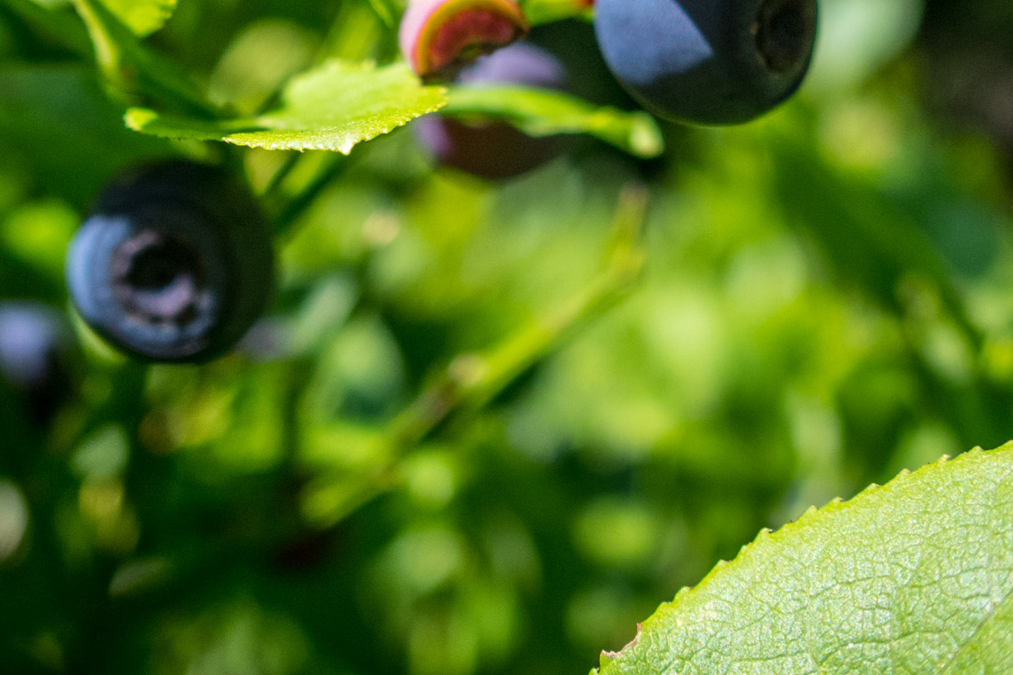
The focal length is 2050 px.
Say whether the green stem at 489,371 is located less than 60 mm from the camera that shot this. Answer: no
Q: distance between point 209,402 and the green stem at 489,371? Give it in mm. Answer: 30 mm
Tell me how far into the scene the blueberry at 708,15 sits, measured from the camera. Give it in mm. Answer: 72 mm
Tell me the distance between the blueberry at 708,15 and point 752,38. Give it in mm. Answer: 2 mm
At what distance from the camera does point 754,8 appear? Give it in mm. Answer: 72 mm
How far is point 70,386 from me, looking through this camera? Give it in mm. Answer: 117 mm
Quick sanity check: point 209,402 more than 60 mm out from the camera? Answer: yes
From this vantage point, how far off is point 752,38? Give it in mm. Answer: 73 mm
